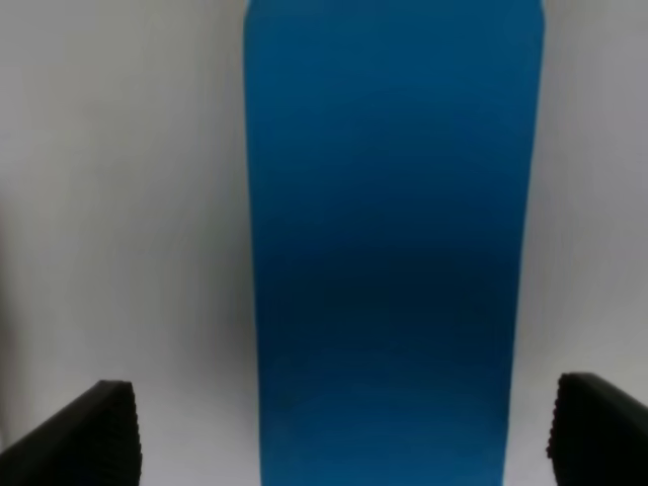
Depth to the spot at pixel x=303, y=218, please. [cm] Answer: ~11.0 cm
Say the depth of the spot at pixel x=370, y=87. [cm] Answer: ~10.1 cm
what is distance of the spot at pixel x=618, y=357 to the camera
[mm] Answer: ~141 mm
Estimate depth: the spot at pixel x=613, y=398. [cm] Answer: ~10.7 cm
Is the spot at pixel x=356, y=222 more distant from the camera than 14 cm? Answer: no
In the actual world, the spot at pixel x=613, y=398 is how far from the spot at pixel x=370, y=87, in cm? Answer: ~6.7 cm
